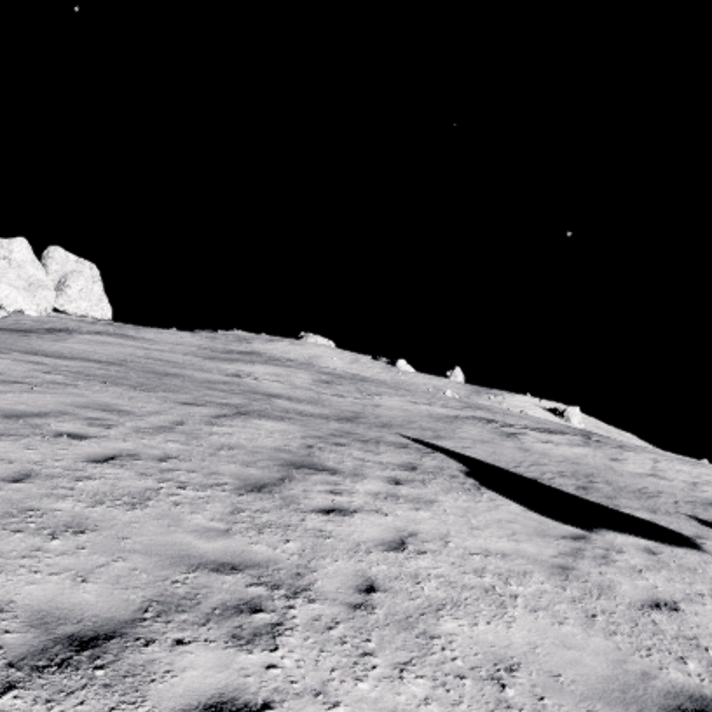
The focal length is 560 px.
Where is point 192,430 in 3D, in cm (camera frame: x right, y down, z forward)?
(-301, 140, 992)

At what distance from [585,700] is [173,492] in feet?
15.7

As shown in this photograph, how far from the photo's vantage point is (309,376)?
24177 millimetres

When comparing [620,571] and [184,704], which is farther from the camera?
[620,571]

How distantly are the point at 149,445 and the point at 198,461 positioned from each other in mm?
880

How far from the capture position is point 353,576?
565 centimetres

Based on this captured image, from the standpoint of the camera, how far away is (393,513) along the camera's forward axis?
7955 millimetres

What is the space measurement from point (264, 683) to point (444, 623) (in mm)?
2050

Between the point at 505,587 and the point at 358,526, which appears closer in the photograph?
the point at 505,587

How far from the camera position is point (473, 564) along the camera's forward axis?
679 cm

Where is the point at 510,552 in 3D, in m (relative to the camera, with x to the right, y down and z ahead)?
(2.04, 2.67, 7.54)

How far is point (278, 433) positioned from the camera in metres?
11.2

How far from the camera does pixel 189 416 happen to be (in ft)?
35.8

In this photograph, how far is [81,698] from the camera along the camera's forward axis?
3.15m

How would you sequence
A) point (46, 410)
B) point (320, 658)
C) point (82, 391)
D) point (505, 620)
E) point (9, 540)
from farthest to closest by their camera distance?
point (82, 391)
point (46, 410)
point (505, 620)
point (9, 540)
point (320, 658)

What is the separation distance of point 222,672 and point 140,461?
4471 millimetres

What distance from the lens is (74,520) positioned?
534 centimetres

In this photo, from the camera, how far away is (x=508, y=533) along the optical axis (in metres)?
8.36

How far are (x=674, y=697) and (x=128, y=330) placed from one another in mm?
40719

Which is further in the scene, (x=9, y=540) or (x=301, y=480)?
(x=301, y=480)

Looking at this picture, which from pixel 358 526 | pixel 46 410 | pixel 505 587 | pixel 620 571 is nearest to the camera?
pixel 505 587

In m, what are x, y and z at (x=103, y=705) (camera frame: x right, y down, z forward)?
(-1.54, 2.14, 3.15)

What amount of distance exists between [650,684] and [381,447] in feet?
25.5
